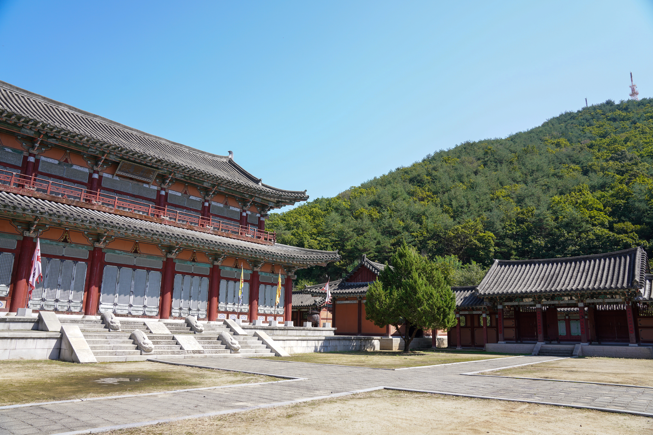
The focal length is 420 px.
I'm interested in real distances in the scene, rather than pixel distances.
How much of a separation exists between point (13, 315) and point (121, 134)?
39.1 ft

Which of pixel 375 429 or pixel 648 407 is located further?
pixel 648 407

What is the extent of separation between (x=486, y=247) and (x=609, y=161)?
32.0 meters

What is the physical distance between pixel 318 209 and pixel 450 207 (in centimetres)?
2377

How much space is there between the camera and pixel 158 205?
22656mm

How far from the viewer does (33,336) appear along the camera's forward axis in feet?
43.0

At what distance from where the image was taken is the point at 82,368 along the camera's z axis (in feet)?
37.1

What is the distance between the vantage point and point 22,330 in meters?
14.5

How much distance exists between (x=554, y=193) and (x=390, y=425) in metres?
73.7

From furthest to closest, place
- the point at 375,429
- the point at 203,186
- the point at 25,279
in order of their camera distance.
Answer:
1. the point at 203,186
2. the point at 25,279
3. the point at 375,429

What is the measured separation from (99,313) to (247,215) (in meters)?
10.5

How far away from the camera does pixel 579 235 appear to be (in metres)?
52.6

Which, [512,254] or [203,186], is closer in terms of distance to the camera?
[203,186]

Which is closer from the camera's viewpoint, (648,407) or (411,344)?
(648,407)

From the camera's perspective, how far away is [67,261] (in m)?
18.3

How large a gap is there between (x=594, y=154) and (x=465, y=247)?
39.1m

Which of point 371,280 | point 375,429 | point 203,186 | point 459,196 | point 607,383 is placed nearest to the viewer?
point 375,429

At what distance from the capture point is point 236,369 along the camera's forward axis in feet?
38.1

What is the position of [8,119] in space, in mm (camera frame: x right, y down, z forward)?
(-12824, -3950, 17062)

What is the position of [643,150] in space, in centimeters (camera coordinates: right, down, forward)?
(5397, -1144, 7206)

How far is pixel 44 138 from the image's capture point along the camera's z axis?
742 inches

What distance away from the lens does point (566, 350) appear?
78.2 feet

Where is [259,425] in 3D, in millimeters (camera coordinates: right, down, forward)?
(-857, 2676, 5438)
